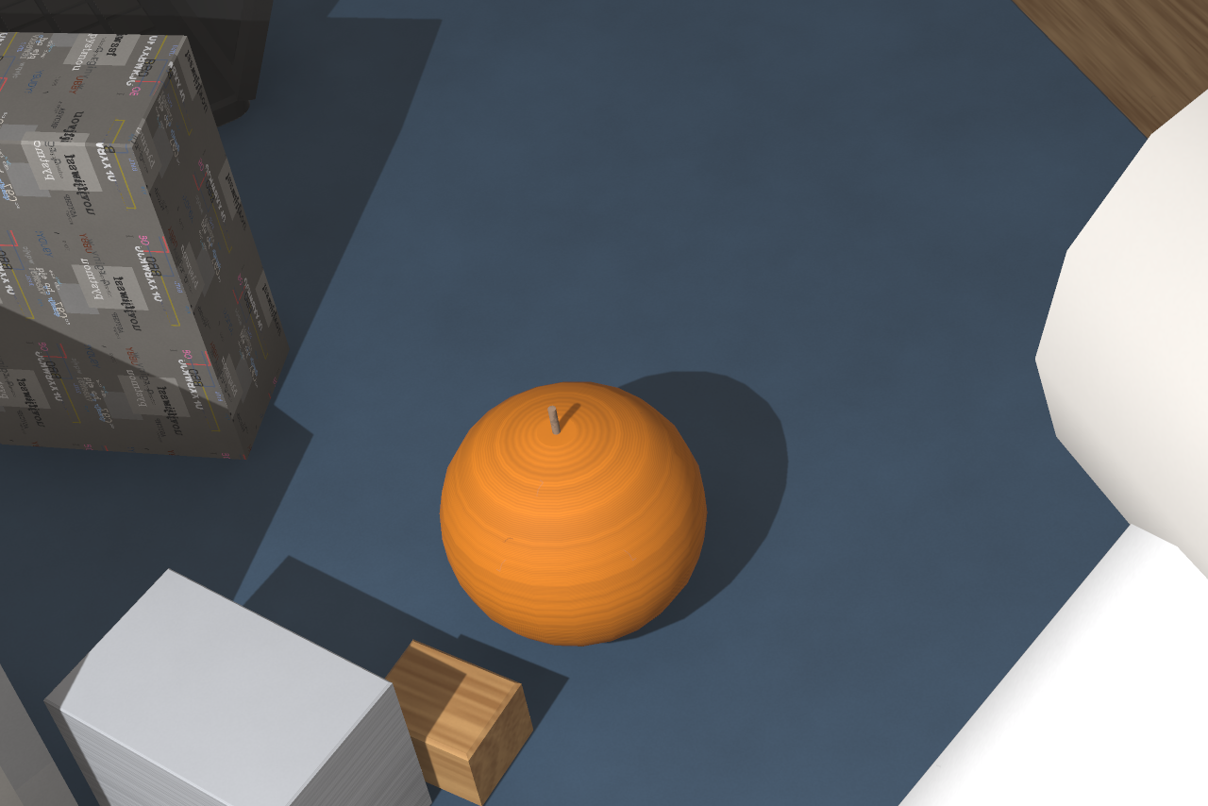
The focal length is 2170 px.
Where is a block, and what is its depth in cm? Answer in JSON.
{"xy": [460, 719], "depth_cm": 64.6}
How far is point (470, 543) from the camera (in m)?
0.654
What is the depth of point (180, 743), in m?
0.608
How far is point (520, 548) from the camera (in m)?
0.643
